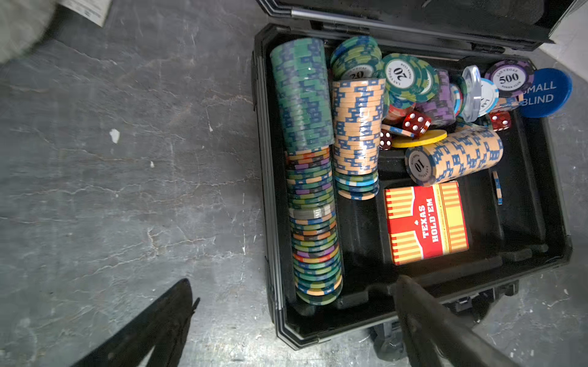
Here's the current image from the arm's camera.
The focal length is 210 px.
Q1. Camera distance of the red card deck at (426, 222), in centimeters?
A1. 19.9 centimeters

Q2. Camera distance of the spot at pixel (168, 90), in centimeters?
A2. 17.4 centimeters

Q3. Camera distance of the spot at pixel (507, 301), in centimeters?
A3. 25.5 centimeters

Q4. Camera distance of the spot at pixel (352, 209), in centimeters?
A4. 18.9 centimeters

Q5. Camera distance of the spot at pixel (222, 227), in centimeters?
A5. 17.7 centimeters

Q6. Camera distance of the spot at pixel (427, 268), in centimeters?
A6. 18.5 centimeters

